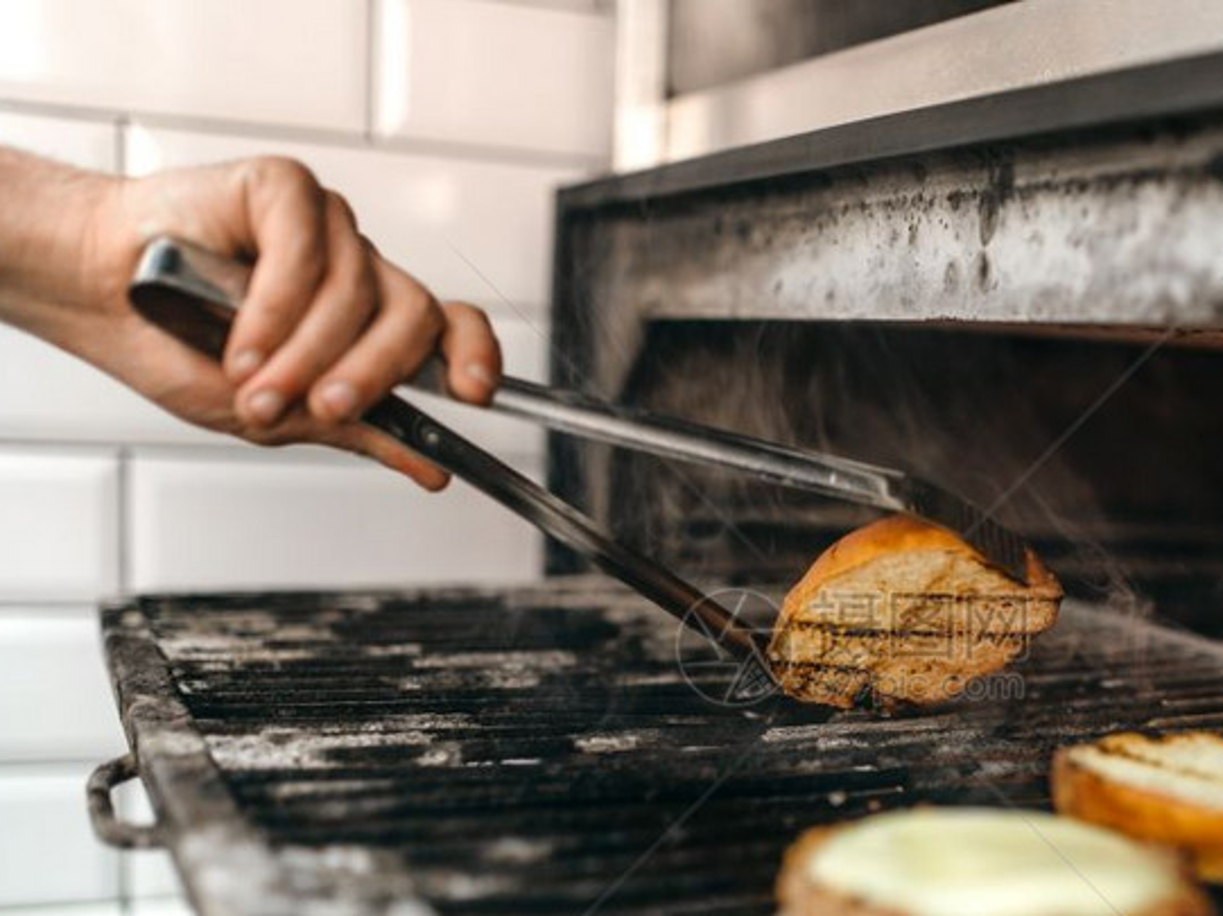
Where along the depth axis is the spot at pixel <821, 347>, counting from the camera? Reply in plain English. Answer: The spot at pixel <821, 347> lies at roughly 99.4 cm from the camera.
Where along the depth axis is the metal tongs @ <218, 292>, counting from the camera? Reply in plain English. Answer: The metal tongs @ <218, 292> lies at roughly 66.6 cm from the camera.
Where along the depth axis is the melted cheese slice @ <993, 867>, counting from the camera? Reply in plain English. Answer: The melted cheese slice @ <993, 867> lies at roughly 56.2 cm from the camera.
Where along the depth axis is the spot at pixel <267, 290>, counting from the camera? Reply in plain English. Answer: The spot at pixel <267, 290> lies at roughly 66.8 cm from the camera.
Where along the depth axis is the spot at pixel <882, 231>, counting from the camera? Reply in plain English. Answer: The spot at pixel <882, 231> lies at roughly 74.6 cm from the camera.
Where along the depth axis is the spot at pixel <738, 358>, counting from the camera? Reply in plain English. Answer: The spot at pixel <738, 358> lies at roughly 99.5 cm from the camera.
